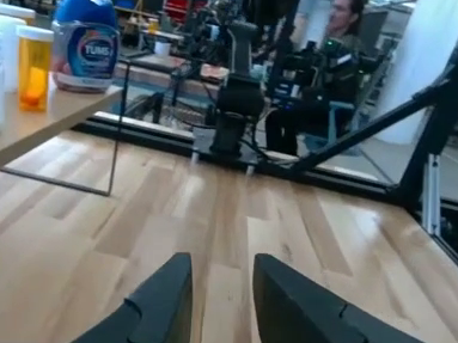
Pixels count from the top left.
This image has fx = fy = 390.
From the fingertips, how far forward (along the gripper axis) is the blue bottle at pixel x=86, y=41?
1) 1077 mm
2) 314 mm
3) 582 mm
2
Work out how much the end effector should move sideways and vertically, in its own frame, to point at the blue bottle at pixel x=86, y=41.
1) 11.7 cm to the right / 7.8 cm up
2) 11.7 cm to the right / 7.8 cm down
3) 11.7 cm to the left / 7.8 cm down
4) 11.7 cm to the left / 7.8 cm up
4
